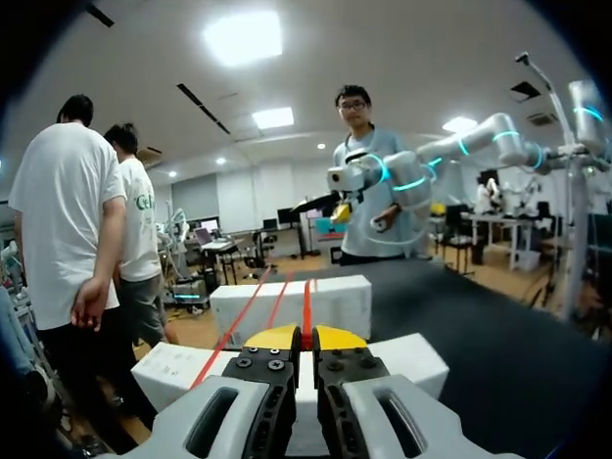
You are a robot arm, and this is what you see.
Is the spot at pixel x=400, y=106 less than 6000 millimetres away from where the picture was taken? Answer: yes
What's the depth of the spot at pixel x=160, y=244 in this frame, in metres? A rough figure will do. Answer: The spot at pixel x=160, y=244 sits about 2.48 metres away.
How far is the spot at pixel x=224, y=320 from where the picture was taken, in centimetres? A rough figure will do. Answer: The camera is 32 centimetres from the spot at pixel x=224, y=320.
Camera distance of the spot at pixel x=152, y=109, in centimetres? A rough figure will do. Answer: It's 173 centimetres away.
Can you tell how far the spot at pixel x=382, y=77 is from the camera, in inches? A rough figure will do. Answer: It's 76 inches away.
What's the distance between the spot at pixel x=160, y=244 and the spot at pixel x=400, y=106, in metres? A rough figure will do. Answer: They're about 4.23 metres apart.
